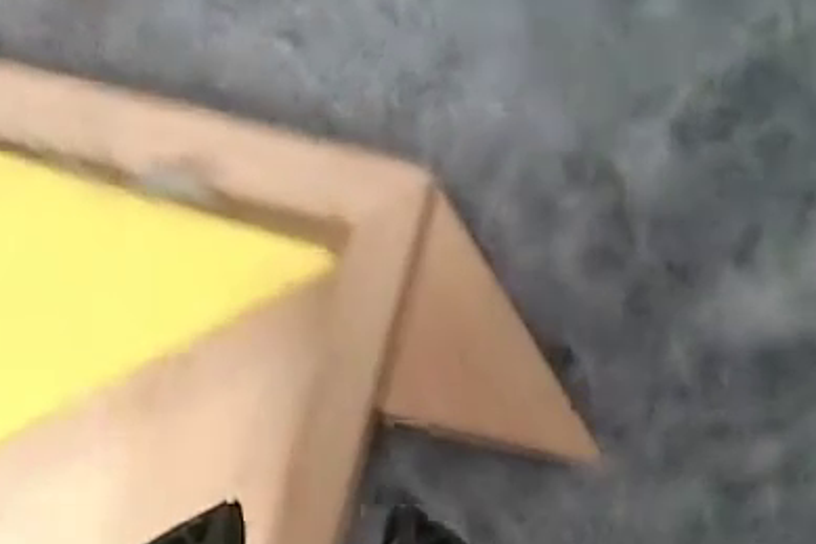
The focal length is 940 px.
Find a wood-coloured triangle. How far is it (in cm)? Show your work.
Location: (473, 366)
Edge pixels: (381, 406), (520, 319)
Apparent size = √((520 - 381)² + (406 - 319)²) = 164 px
Actual size ≈ 2.5 cm
Depth = focal length · actual size / apparent size = 940 · 2.5 / 164 = 14.3 cm
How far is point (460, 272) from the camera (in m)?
0.143
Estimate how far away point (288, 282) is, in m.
0.140
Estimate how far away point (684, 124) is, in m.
0.140
